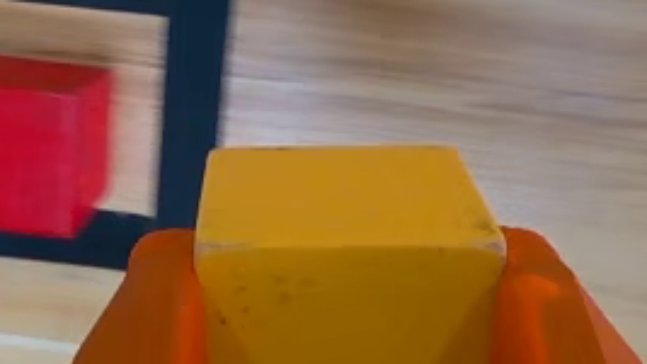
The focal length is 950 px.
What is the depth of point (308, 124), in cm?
28.4
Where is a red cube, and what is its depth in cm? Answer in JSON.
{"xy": [15, 158], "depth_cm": 25.3}
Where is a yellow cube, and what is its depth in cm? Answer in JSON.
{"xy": [347, 263], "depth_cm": 12.7}
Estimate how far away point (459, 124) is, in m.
0.28
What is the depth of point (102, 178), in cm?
28.6
